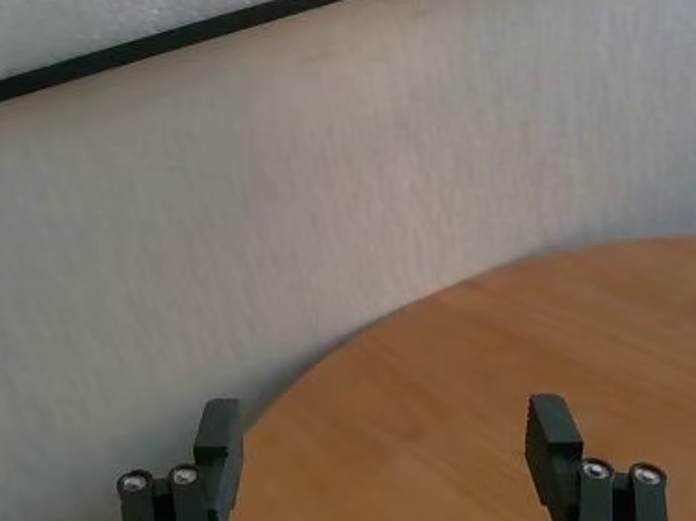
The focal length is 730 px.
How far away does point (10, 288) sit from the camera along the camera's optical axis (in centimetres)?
44.3

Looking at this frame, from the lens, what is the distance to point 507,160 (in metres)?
0.552

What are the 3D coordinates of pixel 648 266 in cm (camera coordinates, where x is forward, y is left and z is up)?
(54.0, -22.2, -0.4)

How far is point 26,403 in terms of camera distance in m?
0.477

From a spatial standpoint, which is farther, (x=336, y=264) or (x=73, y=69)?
(x=336, y=264)

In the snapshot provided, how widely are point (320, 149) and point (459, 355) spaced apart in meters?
0.168

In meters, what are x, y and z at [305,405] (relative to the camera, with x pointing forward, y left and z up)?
(0.490, 0.028, -0.096)

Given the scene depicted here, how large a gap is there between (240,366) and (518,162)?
0.260m

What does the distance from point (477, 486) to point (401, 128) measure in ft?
0.792

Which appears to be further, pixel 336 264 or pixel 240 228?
pixel 336 264

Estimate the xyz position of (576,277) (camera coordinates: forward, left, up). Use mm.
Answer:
(549, -171, -12)

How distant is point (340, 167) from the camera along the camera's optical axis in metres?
0.500

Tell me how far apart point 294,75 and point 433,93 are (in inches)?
4.10

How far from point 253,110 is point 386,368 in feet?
0.641

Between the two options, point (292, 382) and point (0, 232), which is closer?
point (0, 232)

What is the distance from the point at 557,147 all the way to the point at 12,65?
0.391m

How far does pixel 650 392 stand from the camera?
17.03 inches

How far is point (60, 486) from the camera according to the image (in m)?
0.511

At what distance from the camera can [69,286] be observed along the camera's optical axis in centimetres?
45.7

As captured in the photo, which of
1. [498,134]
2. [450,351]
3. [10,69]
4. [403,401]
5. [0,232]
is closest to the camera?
[10,69]

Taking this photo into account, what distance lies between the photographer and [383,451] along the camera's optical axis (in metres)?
0.439

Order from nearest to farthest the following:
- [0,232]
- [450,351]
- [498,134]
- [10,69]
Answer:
[10,69] → [0,232] → [450,351] → [498,134]

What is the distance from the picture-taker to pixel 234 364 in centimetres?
52.8
